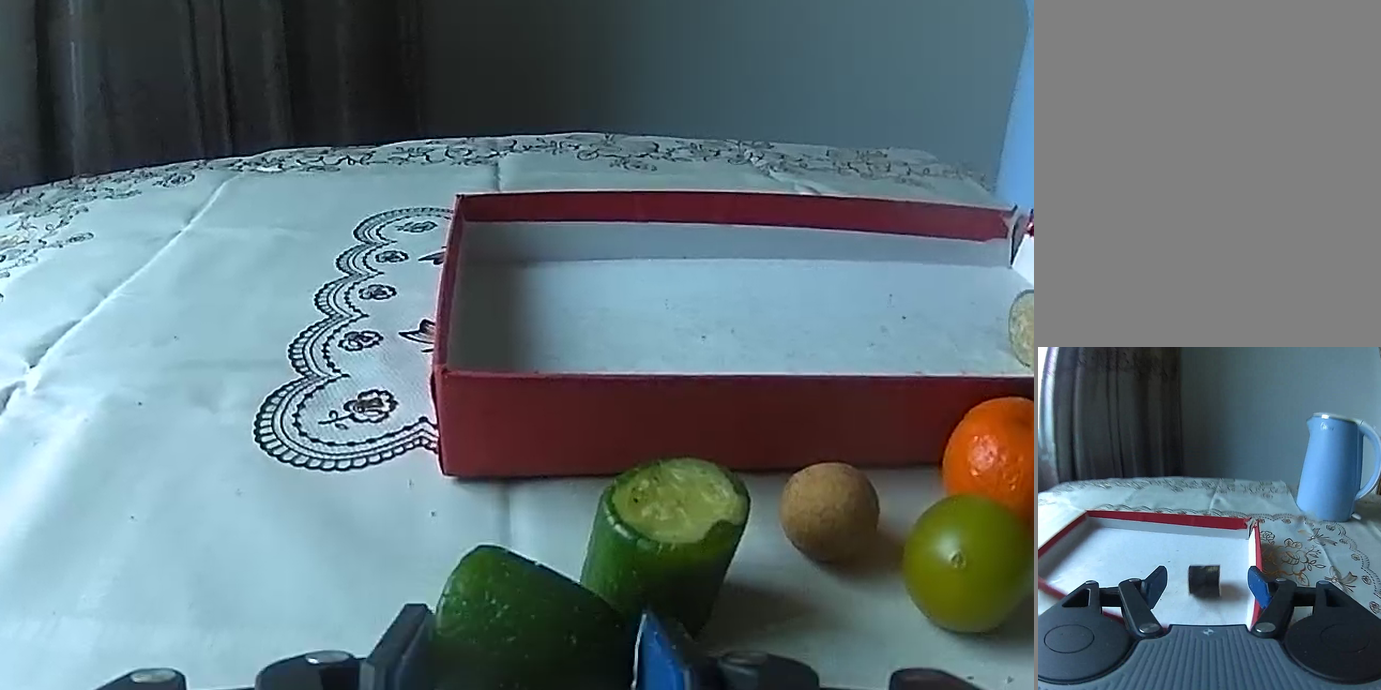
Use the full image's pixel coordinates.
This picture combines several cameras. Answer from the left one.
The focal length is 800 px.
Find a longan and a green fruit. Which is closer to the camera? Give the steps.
Longan: pixel (828, 511), depth: about 19.1 cm
Green fruit: pixel (972, 565), depth: about 16.1 cm
Compare the depths: 16.1 < 19.1
Answer: green fruit
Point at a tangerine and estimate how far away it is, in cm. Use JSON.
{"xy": [1014, 462], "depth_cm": 18.8}
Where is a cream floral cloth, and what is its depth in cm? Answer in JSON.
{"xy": [29, 351], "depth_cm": 31.2}
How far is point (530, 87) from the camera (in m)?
1.263
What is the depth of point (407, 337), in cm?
31.9
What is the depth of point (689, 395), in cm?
21.5
